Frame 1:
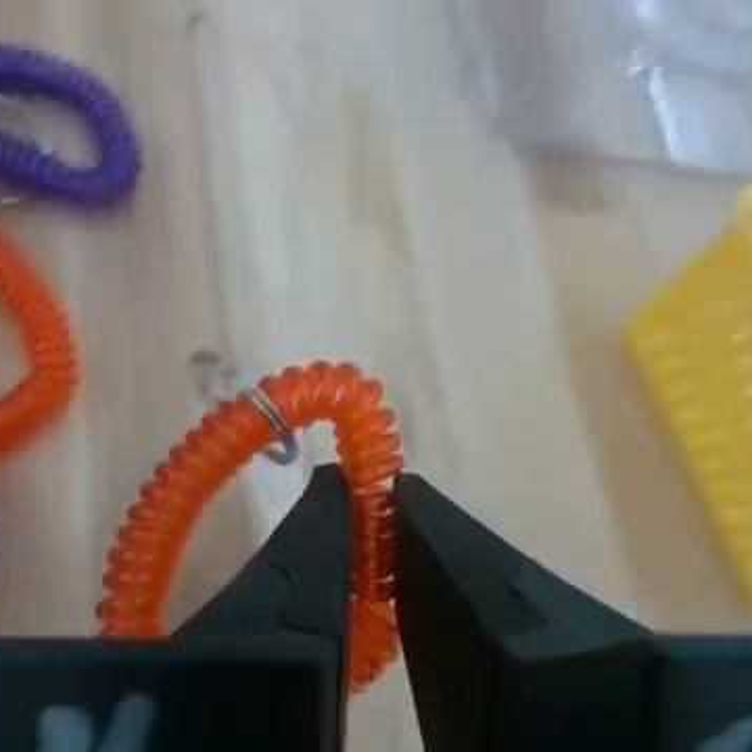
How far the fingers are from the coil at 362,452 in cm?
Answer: 1 centimeter
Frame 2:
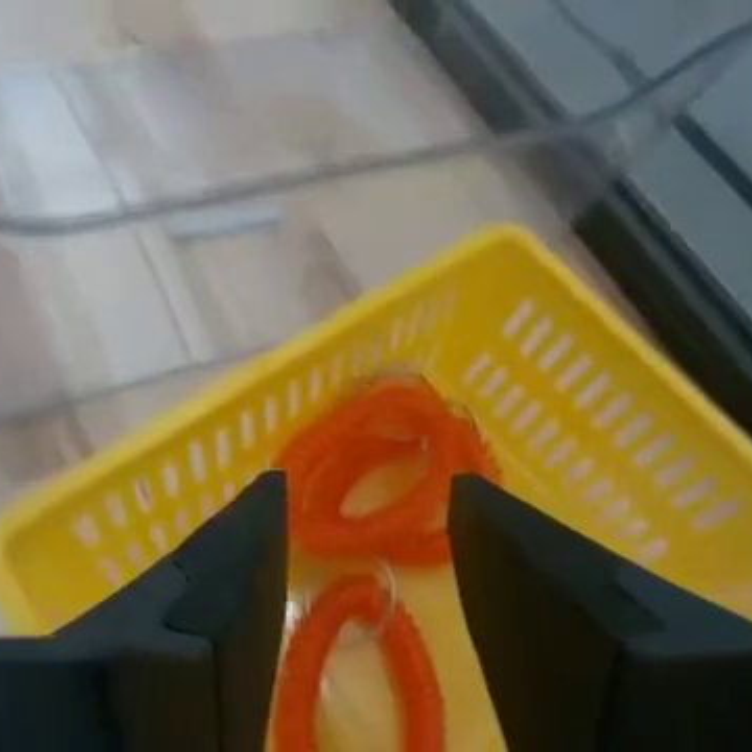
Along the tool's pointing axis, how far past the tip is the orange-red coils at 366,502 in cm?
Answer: 7 centimeters
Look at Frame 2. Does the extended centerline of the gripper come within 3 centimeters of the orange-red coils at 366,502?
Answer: no
